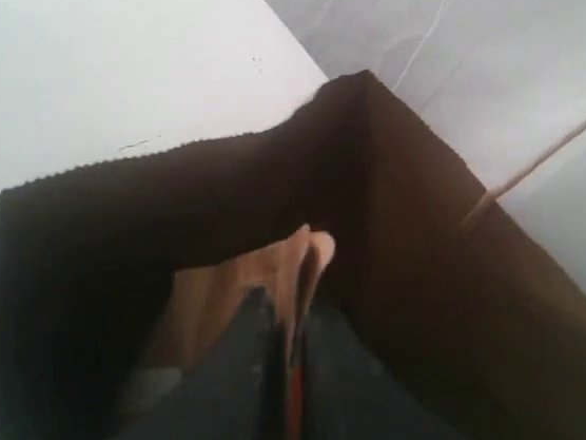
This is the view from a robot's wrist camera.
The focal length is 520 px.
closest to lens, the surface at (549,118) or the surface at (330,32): the surface at (549,118)
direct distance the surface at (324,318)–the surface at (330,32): 69.9 cm
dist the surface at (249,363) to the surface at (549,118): 54.4 cm
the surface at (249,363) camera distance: 8.5 cm
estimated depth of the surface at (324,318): 10.2 cm
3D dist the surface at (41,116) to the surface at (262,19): 30.7 cm
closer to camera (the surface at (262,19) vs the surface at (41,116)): the surface at (41,116)
